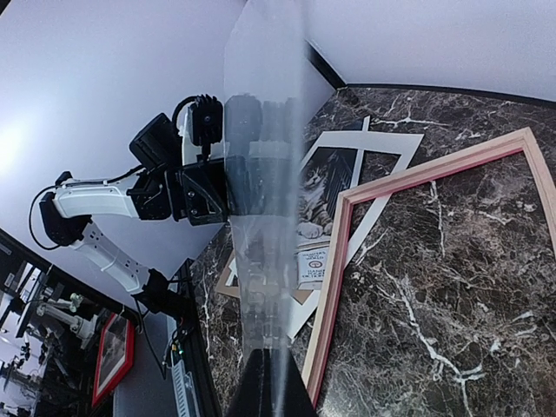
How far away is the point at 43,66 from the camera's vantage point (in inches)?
22.59

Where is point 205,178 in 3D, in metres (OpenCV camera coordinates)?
(-0.069, -0.033, 0.311)

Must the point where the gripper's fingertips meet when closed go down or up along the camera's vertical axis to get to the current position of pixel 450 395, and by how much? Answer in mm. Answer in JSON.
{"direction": "down", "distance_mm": 137}

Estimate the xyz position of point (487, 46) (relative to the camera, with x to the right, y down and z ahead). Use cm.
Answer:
(33.5, -25.0, 32.5)

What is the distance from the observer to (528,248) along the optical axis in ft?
0.786

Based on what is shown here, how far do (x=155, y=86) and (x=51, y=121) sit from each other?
1.012ft

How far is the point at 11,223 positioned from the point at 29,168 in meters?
0.195

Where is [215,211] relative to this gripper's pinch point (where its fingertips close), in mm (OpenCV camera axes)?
(-58, -49, 216)

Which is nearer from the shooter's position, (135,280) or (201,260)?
(135,280)

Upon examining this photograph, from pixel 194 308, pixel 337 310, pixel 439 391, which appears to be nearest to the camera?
pixel 439 391

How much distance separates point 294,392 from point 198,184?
0.265 m

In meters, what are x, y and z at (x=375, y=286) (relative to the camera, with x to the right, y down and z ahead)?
(0.143, 0.104, 0.377)

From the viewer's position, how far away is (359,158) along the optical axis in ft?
1.823

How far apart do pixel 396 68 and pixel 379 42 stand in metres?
0.077

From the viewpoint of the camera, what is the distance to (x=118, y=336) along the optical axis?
0.953 meters

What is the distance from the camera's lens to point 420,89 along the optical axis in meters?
0.531

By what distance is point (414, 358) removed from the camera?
0.277 meters

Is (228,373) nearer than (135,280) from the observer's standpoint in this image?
Yes

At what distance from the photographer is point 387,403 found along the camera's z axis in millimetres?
266

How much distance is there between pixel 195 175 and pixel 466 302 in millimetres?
330

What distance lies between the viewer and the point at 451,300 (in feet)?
0.935

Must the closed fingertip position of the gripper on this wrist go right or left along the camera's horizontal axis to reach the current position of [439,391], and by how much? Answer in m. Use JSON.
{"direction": "right", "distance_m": 0.175}

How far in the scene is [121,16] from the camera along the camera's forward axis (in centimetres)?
60.8

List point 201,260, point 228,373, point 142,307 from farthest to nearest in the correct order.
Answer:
point 142,307
point 201,260
point 228,373

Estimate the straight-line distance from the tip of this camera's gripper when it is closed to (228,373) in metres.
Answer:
0.461

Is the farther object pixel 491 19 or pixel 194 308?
pixel 194 308

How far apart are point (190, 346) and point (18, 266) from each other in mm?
750
